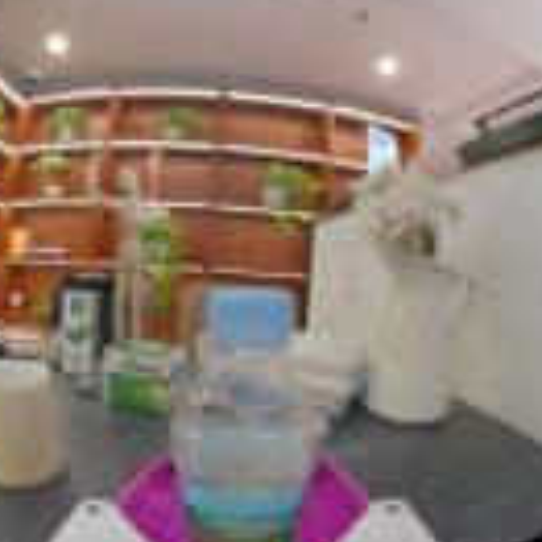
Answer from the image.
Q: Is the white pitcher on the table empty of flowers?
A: No, there are flowers in the pitcher.
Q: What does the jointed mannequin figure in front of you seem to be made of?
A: It seems to be made of wood.
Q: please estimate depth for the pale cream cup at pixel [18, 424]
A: 0.20m
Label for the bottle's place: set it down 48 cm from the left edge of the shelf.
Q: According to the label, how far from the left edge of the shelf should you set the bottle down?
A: 48 cm
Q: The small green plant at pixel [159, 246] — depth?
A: 2.22m
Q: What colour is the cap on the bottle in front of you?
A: The cap is light blue.
